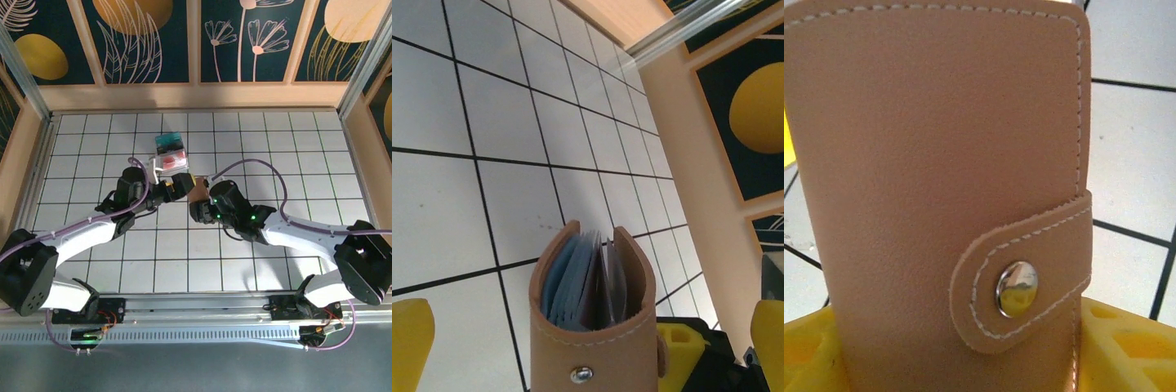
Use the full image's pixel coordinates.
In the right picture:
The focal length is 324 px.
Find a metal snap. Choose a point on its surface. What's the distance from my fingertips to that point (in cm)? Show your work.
Where the fingertips would meet: at (966, 318), depth ≈ 9.3 cm
Metal snap: at (1016, 288), depth ≈ 6.0 cm
Ahead = object depth − fingertip depth = 6.0 − 9.3 = -3.3 cm
Right of the fingertips ≈ 0.9 cm
Down from the fingertips ≈ -1.8 cm
Straight-line distance = √(ahead² + right² + down²) = √((-3.3)² + 0.9² + (-1.8)²) = 3.9 cm
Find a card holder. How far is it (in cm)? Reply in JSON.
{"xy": [927, 164], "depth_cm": 5.6}
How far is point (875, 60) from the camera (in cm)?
5.3
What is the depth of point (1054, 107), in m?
0.064
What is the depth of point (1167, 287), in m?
0.171
